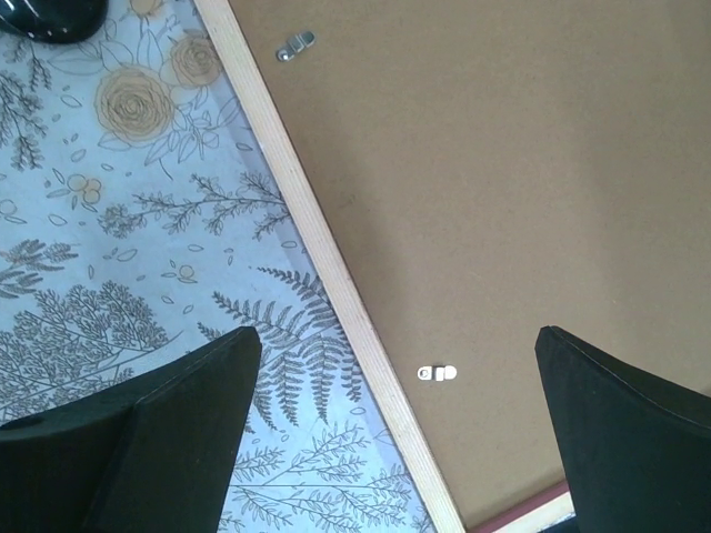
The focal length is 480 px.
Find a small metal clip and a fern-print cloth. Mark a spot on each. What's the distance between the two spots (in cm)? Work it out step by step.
Small metal clip: pixel (299, 43), depth ≈ 26.4 cm
Fern-print cloth: pixel (119, 249), depth ≈ 26.0 cm
Difference in the image plane ≈ 15.0 cm
Depth difference = 26.4 - 26.0 = 0.4 cm
Distance = √(difference in the image plane² + depth difference²) = √(15.0² + 0.4²) = 15.0 cm
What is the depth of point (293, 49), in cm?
26.3
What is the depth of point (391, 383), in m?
0.289
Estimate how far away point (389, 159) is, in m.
0.280
